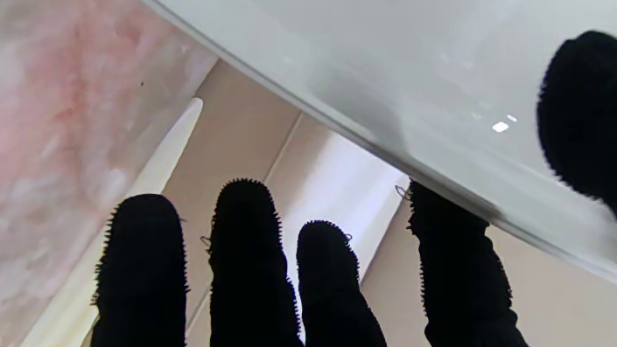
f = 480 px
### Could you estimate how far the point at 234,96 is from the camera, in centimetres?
32.8

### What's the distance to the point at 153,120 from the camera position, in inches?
12.4

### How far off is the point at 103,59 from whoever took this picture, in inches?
10.4

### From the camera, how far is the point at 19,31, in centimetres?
22.0

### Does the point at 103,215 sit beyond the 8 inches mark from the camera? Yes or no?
yes

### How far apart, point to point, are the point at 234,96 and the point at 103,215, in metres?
0.114

